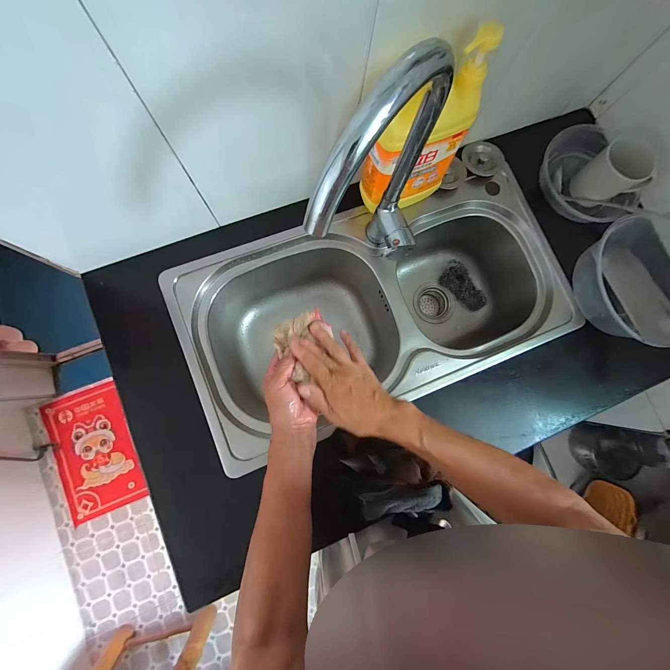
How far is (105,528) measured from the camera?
3.576 ft

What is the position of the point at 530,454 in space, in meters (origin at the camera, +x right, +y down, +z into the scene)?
(0.778, 0.476, 1.146)

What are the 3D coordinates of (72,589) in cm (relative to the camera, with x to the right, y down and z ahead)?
(-93.7, 91.0, 102.8)

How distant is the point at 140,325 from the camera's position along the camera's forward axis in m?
0.487

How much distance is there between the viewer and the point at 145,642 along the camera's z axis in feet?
3.342

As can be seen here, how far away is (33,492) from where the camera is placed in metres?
1.081

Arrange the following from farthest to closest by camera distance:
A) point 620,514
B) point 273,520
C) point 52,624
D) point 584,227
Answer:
point 620,514
point 52,624
point 584,227
point 273,520

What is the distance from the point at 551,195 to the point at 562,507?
56.1 cm

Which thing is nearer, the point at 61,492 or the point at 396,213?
the point at 396,213

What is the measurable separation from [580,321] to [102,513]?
164.1 cm

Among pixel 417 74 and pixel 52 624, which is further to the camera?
pixel 52 624

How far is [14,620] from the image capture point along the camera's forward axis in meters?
0.865

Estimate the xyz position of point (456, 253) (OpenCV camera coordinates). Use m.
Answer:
(0.315, -0.212, 0.745)

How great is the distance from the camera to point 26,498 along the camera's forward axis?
1051mm

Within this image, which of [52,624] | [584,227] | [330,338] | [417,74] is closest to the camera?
[417,74]

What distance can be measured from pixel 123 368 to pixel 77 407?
3.278 feet

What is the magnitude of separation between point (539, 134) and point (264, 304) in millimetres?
795

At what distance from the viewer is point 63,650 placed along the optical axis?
939mm

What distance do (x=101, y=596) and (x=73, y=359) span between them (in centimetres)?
90.5

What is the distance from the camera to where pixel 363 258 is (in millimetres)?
562

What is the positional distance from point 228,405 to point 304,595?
288mm

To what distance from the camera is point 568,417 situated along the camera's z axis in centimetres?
53.5
